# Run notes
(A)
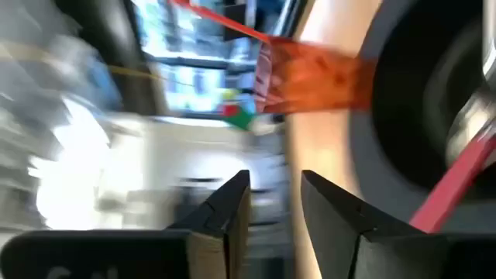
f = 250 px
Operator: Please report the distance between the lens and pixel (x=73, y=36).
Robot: It's 10.7 feet away.
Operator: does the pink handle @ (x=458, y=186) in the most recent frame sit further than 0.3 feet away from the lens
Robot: Yes.
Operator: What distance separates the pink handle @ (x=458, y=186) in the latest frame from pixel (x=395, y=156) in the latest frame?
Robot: Best guess: 0.2 feet.
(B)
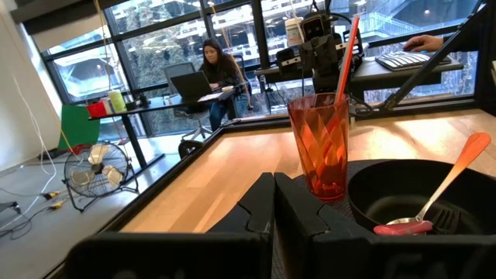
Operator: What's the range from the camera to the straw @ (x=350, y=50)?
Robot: Estimated at 1.2 feet.
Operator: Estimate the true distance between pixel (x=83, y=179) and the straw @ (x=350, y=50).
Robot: That's roughly 9.0 feet.
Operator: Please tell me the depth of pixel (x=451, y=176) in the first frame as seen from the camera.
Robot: It's roughly 0.5 feet from the lens.
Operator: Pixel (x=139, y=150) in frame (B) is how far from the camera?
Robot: Estimated at 9.6 feet.
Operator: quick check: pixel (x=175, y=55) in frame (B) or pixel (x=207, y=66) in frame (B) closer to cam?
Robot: That would be pixel (x=207, y=66) in frame (B).
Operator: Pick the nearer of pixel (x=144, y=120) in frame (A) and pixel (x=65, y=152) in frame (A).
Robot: The closer one is pixel (x=65, y=152) in frame (A).
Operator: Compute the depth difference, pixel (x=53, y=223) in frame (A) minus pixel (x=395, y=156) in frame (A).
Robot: Roughly 8.5 feet farther from the camera.
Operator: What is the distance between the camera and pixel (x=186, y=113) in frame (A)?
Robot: The depth is 14.3 feet.
